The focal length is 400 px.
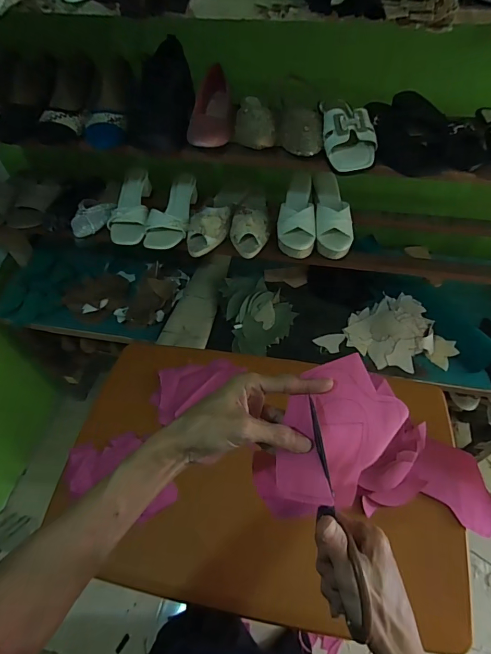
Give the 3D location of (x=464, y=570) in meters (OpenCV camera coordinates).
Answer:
(0.359, 0.400, 0.651)

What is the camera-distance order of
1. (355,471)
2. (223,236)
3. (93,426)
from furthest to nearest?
(223,236)
(93,426)
(355,471)

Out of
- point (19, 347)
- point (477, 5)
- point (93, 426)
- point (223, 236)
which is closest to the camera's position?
point (477, 5)

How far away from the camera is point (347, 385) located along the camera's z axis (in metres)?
0.405

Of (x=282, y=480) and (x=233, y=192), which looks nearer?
(x=282, y=480)

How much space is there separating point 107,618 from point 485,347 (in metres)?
1.327

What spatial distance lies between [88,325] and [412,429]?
2.741 ft

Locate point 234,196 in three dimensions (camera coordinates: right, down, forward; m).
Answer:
(-0.027, -0.331, 1.008)

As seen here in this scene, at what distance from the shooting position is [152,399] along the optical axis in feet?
2.725

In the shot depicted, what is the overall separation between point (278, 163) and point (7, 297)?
87.1cm

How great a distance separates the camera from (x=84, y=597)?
1.211 m

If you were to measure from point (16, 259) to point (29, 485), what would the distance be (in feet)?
2.726

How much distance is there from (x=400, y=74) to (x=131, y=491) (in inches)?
39.22

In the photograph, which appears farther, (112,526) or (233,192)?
(233,192)

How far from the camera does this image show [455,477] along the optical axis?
73.9 centimetres

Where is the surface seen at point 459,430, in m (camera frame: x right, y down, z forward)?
(0.795, 0.384, 1.474)

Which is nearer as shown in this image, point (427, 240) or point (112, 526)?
point (112, 526)

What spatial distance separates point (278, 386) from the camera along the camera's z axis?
1.287 feet

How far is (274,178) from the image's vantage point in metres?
1.014

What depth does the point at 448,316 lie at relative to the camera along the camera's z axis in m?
0.988

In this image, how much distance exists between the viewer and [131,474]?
1.179 feet

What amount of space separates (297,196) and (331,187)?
0.078 metres

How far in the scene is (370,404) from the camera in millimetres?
407
